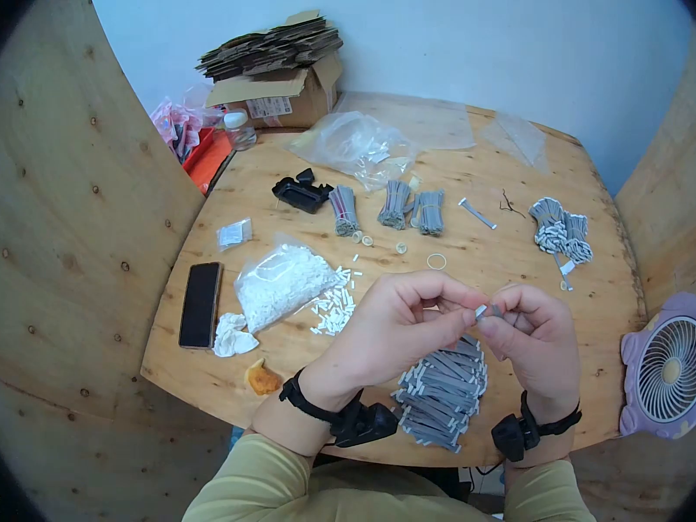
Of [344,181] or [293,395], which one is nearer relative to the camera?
[293,395]

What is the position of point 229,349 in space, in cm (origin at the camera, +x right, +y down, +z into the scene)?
(-19.4, 14.4, 38.8)

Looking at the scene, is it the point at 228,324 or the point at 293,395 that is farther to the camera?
the point at 228,324

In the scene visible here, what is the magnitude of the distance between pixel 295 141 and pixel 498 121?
60.1 cm

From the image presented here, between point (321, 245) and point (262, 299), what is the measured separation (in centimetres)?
14.6

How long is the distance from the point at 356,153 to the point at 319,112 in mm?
209

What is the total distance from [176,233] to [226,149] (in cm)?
29.7

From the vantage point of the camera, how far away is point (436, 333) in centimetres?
16.1

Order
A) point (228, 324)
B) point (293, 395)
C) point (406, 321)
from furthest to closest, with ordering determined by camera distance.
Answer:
point (228, 324)
point (293, 395)
point (406, 321)

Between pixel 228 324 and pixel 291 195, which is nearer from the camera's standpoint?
pixel 228 324

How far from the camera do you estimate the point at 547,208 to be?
0.421 m

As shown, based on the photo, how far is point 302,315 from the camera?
0.416 metres

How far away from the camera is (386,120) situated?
66.0 cm

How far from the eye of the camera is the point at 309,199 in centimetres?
51.8

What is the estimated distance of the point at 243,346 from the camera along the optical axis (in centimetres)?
38.9

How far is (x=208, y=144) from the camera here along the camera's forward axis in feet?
2.130

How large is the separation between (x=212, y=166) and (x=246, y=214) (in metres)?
0.227

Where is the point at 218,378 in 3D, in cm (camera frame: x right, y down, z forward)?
(-21.6, 19.6, 37.8)

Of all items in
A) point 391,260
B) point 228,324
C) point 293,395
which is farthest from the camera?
point 391,260

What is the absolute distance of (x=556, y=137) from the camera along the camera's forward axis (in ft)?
1.992

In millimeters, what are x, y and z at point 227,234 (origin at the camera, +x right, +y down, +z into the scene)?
(-240, -52, 493)

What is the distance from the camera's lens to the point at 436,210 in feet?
1.468

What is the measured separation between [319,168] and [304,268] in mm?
260
